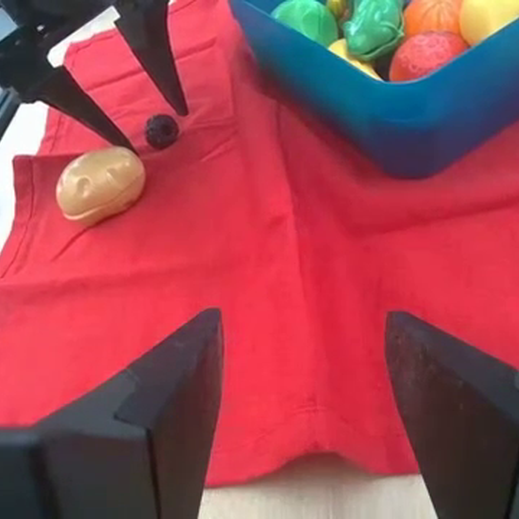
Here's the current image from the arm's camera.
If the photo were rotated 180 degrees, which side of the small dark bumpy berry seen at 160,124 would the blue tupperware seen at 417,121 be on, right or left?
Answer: left
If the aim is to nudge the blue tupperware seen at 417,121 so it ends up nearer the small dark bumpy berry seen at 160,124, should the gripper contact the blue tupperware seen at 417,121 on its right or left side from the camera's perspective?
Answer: right
